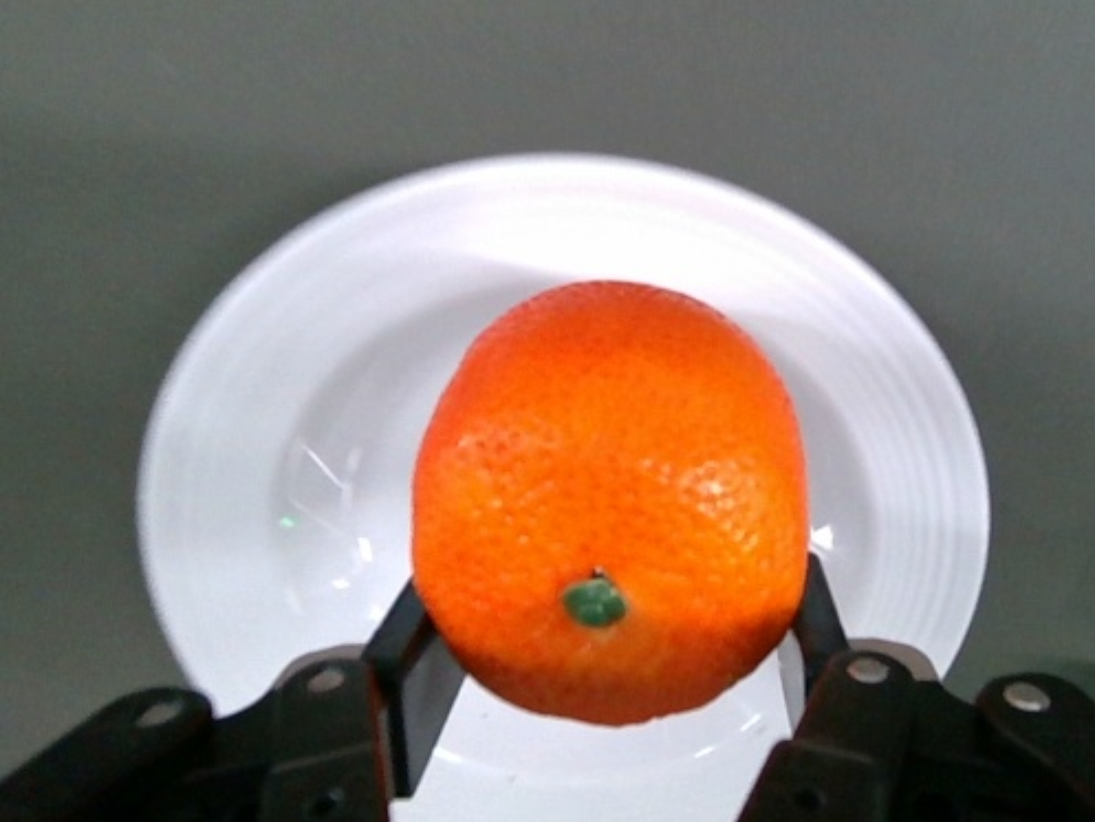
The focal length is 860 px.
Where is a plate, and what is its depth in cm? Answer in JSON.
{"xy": [232, 411], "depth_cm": 21.0}
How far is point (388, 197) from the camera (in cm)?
19.3
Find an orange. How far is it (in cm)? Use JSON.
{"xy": [611, 492], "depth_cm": 11.8}
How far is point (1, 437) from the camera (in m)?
0.242
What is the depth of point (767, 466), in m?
0.128
